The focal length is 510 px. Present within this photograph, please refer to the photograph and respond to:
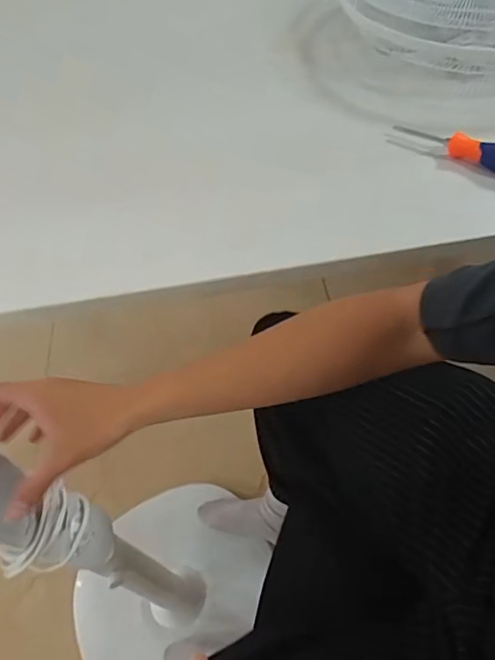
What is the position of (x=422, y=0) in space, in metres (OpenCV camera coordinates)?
(0.254, -0.475, 0.709)

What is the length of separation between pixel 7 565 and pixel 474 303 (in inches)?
20.11

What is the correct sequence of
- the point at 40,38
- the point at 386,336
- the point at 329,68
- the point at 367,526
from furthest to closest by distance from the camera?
the point at 40,38, the point at 329,68, the point at 367,526, the point at 386,336

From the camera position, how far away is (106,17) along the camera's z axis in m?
1.228

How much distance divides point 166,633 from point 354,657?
645 millimetres

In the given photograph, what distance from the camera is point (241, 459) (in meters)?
1.177

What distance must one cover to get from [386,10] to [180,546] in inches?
40.32

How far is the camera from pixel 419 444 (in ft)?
1.784

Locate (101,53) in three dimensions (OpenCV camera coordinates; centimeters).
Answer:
(-35.6, -68.2, 130.5)

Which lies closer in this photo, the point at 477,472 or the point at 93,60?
the point at 477,472

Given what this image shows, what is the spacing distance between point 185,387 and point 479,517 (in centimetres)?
30.1

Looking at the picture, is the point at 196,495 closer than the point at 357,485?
No

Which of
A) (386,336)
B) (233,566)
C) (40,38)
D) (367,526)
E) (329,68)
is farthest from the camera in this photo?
(40,38)

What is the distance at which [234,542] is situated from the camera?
1.081 meters

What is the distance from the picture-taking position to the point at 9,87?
1.470 metres

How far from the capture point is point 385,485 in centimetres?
56.1

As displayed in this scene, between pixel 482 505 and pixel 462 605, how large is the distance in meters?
0.093

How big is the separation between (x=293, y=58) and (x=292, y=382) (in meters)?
0.605

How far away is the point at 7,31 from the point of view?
4.289 ft

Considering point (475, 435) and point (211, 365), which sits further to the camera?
point (475, 435)

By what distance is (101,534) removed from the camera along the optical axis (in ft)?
2.354

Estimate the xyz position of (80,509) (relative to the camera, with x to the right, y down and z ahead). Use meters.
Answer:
(-0.197, 0.216, 0.642)

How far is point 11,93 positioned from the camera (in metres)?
1.478
